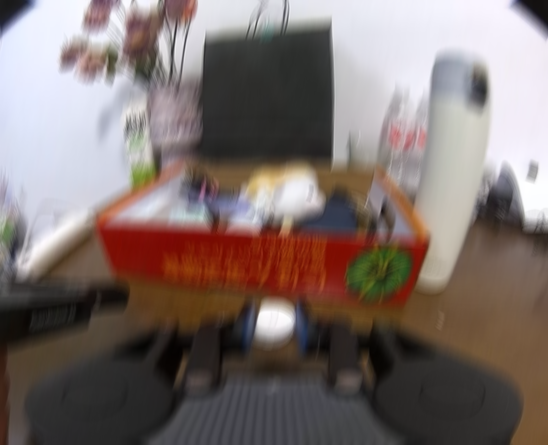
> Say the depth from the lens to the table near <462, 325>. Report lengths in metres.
0.182
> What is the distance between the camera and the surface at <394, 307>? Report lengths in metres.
0.210
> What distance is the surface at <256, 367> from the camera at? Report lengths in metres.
0.166
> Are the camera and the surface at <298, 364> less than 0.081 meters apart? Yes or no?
no
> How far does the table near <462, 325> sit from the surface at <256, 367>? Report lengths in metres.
0.188
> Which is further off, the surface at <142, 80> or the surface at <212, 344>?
surface at <142, 80>
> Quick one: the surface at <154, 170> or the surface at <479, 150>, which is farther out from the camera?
surface at <154, 170>
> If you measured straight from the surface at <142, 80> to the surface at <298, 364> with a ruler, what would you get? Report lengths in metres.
0.576
